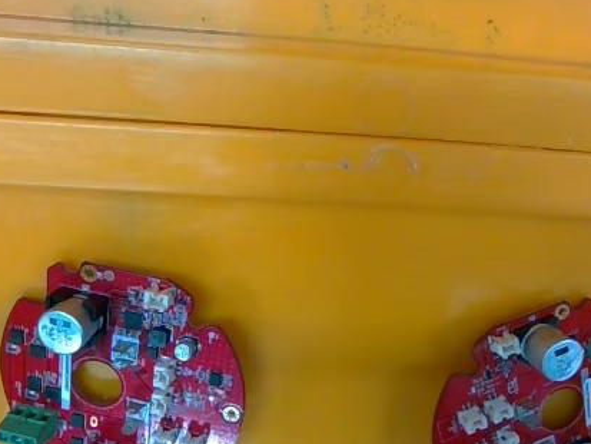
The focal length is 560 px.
(1) If a crop mistakenly cut the silver capacitor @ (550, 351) out of the photo, which half was removed, left or right?
Solution: right
(2) Swinging the camera left or right: which one points it more away from the silver capacitor?
Solution: left
